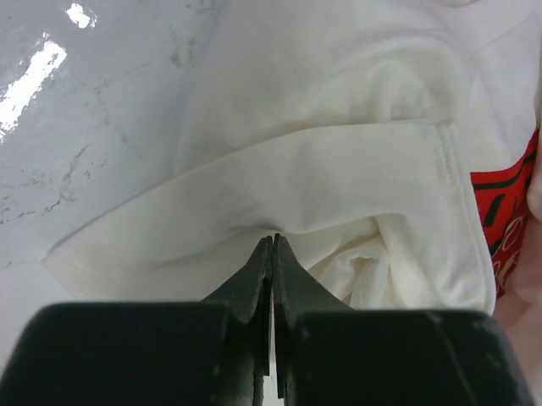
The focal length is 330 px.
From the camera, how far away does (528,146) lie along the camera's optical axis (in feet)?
0.687

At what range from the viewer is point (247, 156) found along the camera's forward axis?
0.450ft

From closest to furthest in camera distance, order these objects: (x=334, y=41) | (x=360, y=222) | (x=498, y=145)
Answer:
1. (x=334, y=41)
2. (x=360, y=222)
3. (x=498, y=145)

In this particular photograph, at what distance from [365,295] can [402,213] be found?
4.5cm

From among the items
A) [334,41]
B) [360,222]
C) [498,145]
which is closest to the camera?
[334,41]

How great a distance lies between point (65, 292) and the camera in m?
0.137

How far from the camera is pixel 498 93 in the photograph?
19.2 cm

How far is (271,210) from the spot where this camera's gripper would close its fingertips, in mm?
17

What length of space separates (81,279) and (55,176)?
44mm

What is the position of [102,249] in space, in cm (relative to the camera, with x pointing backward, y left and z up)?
(-13.4, 7.0, -1.9)

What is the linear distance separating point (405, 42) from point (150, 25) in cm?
10.0

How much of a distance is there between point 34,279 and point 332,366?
0.468 feet

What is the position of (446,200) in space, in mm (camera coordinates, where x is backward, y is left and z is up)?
(-147, -76, 2)

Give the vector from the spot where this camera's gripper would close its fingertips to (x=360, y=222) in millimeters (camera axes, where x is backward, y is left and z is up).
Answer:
(-9, -42, 10)

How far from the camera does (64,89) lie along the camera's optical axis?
11.0 centimetres

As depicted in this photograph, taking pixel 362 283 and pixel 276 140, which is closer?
pixel 276 140

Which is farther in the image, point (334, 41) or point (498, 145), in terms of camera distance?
point (498, 145)

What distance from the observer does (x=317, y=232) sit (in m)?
0.154

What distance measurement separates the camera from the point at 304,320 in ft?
0.112

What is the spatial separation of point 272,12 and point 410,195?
0.095m

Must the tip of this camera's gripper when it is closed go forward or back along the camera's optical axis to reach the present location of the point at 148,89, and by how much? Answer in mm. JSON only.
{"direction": "back", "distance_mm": 29}

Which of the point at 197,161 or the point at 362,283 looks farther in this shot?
the point at 362,283

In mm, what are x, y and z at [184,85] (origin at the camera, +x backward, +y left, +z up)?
(-125, 35, 45)

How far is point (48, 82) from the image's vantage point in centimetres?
10.8

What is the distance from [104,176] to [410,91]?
0.437 feet

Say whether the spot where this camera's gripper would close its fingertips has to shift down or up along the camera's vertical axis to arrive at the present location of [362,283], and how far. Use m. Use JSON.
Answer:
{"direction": "down", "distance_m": 0.020}

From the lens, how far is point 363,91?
0.467ft
